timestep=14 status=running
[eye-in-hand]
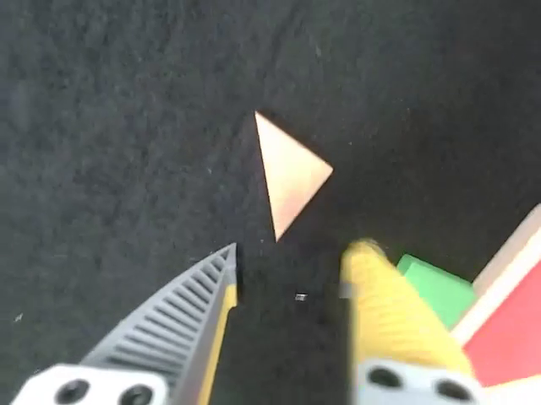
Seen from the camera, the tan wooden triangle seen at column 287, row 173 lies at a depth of 0.14 metres.
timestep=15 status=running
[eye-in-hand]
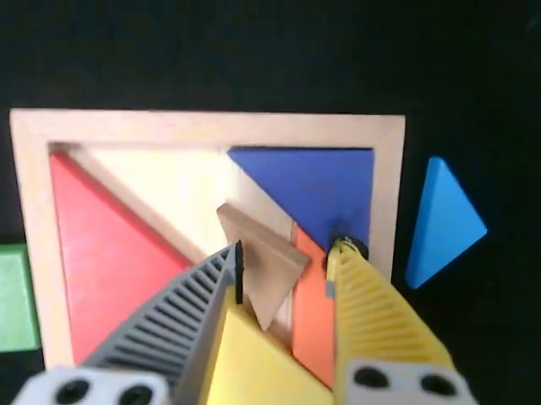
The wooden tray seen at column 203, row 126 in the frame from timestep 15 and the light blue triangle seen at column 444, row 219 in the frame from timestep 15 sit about 0.08 metres from each other.
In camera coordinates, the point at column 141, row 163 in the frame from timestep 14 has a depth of 0.15 metres.
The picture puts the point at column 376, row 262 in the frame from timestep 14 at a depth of 0.12 metres.
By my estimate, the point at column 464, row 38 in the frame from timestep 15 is 0.12 metres from the camera.
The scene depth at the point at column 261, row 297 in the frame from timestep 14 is 0.16 metres.
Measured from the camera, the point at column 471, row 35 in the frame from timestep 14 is 0.13 metres away.
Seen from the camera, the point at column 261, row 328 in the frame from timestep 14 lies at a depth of 0.17 metres.
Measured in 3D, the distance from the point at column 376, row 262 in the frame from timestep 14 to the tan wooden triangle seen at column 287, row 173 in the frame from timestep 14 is 0.04 metres.
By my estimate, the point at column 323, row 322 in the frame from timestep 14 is 0.16 metres from the camera.
